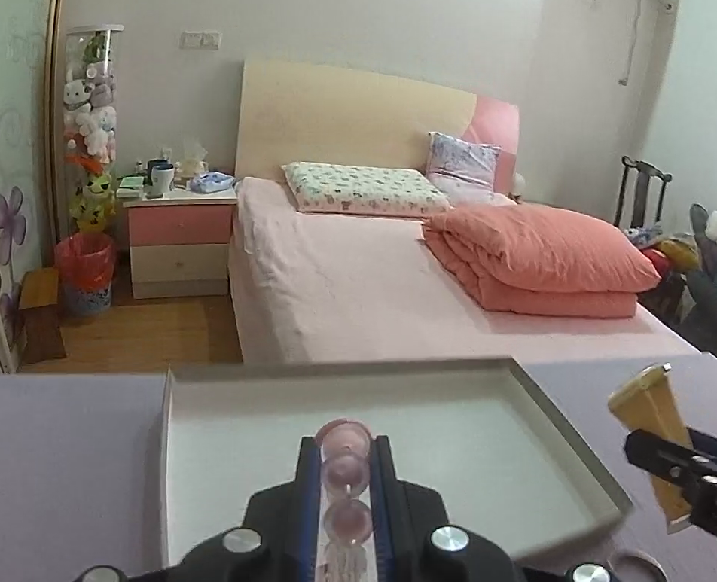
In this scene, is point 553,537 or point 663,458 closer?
point 663,458

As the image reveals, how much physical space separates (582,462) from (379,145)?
2.030 metres

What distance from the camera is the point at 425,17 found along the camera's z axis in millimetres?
2013

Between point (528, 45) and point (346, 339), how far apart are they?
7.049ft

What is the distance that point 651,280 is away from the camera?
4.489ft

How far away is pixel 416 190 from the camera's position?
1971 mm

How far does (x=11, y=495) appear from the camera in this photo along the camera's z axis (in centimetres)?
23.3

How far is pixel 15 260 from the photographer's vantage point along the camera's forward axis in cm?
138.0

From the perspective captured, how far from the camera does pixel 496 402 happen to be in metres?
0.426

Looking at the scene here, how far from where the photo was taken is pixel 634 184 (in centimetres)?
244.7

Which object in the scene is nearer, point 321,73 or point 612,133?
point 321,73

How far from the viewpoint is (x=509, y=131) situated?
7.738 feet

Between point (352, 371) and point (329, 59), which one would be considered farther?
point (329, 59)

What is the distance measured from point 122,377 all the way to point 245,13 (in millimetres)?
1951

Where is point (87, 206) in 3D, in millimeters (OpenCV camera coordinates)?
(-1144, -387, 1713)

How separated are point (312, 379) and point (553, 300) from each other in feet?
3.647

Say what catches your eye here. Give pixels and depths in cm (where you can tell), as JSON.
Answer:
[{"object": "bed", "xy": [384, 284], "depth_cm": 133.1}, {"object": "pink bead bracelet", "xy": [343, 525]}, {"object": "white tray", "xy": [574, 450], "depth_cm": 35.0}]

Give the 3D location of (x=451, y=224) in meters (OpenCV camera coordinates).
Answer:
(0.309, -0.224, 1.516)
